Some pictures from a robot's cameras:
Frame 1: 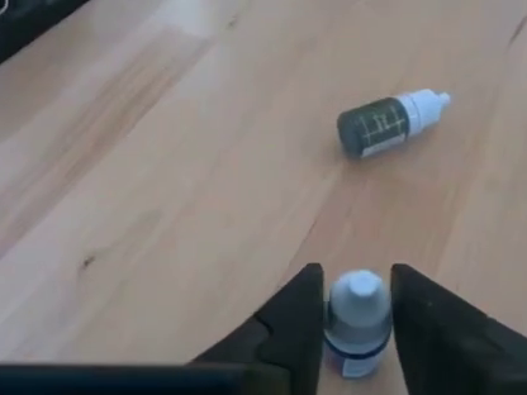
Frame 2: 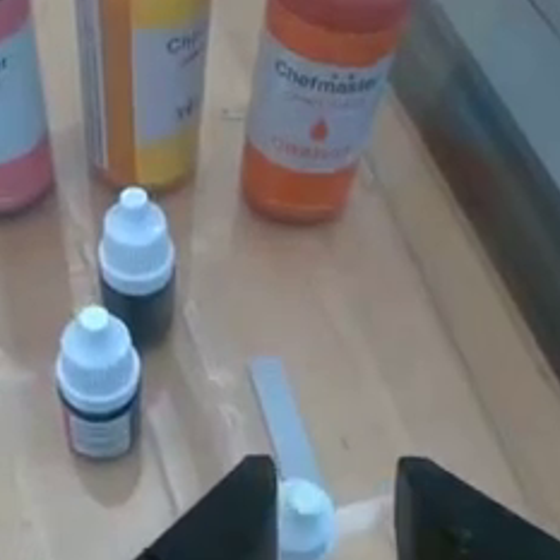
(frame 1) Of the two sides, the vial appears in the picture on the right.
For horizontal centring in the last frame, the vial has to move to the right.
